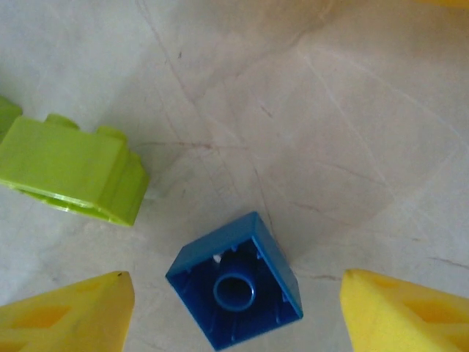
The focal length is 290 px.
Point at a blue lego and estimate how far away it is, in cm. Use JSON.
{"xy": [231, 276], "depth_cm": 8.7}
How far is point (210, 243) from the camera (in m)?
0.095
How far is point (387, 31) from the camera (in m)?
0.087
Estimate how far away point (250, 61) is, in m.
0.093
